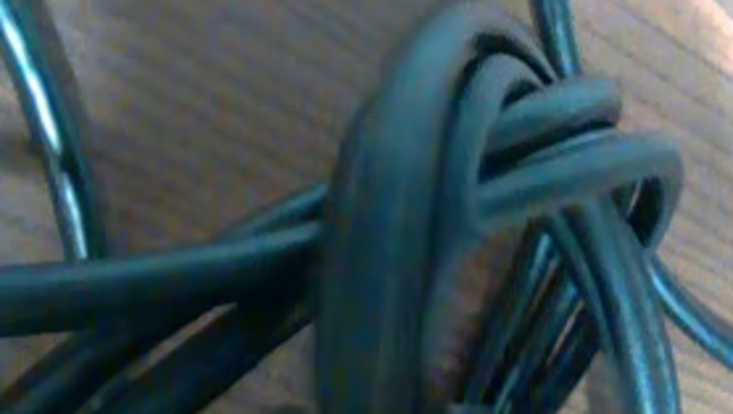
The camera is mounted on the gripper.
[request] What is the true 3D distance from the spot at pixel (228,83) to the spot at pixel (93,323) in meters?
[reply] 0.047m
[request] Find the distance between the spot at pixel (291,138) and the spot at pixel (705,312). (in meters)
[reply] 0.089m
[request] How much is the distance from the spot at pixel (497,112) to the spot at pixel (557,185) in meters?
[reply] 0.012m
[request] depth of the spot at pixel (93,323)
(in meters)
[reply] 0.090m
